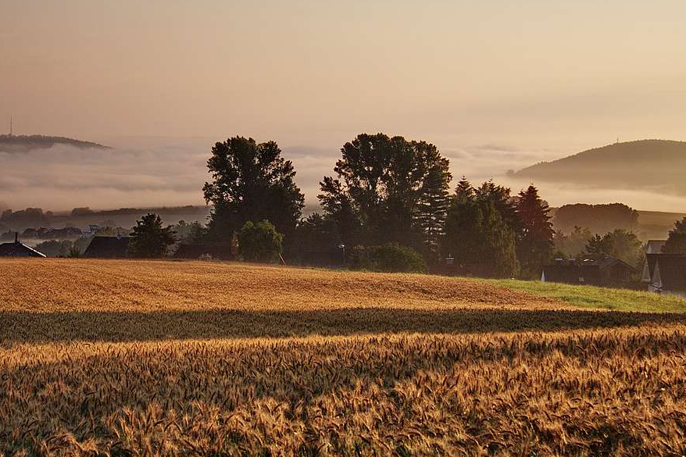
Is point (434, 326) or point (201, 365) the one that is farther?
point (434, 326)

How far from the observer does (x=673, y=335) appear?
1276cm

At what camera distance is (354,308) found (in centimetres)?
3031

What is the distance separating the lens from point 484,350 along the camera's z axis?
10011 millimetres

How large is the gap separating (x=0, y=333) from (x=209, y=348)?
8932mm

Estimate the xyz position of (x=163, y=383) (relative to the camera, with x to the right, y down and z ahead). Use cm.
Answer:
(-182, 157, 739)

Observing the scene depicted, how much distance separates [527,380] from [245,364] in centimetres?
333

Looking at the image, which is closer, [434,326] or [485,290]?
[434,326]

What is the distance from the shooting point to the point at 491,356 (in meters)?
9.24

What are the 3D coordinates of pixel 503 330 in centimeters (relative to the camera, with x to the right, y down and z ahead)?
(441, 282, 2111)

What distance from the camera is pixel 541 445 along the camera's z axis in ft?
15.6

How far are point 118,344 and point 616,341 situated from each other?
8351mm

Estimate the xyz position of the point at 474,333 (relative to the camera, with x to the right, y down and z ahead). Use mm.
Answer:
(2822, 2285, 16442)

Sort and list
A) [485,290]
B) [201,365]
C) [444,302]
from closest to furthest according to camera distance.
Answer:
1. [201,365]
2. [444,302]
3. [485,290]

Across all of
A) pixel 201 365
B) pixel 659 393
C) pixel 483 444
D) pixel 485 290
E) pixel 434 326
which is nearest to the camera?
pixel 483 444

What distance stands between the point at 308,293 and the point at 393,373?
33.2m

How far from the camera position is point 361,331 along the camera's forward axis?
20.0m

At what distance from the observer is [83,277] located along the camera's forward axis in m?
45.0

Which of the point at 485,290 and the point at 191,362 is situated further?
the point at 485,290

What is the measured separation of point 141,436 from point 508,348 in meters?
6.35

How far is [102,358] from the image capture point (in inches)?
389

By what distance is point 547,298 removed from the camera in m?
48.6

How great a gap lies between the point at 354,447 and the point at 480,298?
129 ft
